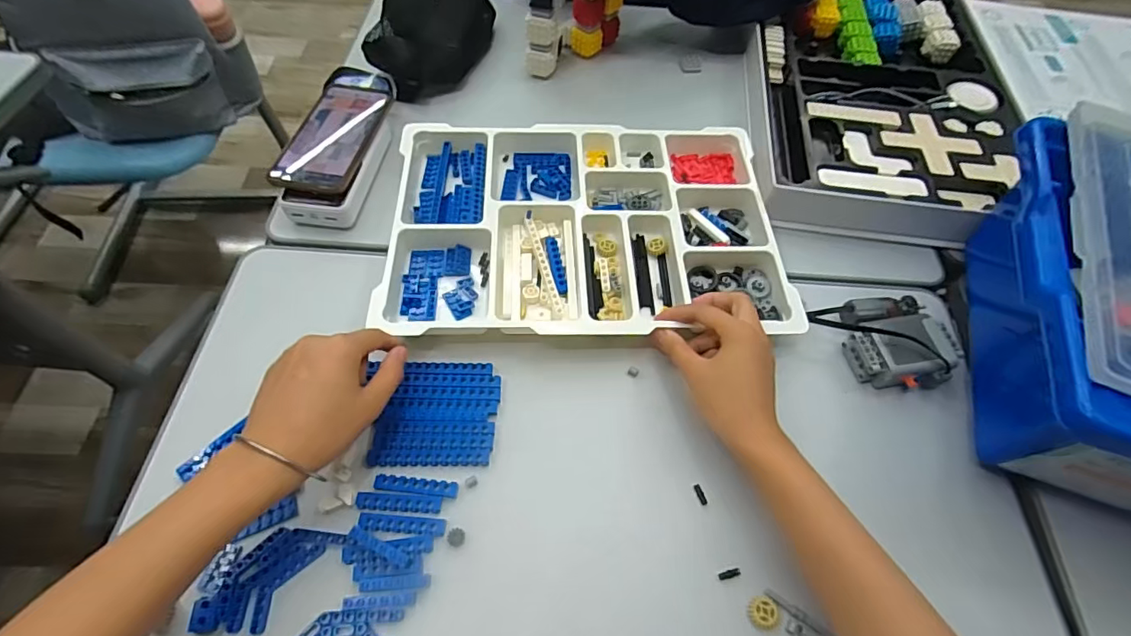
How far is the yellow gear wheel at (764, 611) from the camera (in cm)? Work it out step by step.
Edge pixels: (764, 595), (764, 630)
Physical size ≈ 2.5 cm
Apparent size = 630 - 595 = 35 px
Focal length ≈ 520 px
Distance = focal length * physical size / apparent size = 520 * 2.5 / 35 = 37.1 cm
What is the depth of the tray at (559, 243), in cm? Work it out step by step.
Edge pixels: (365, 315), (805, 315)
Physical size ≈ 44.0 cm
Apparent size = 805 - 365 = 440 px
Distance = focal length * physical size / apparent size = 520 * 44.0 / 440 = 52.0 cm
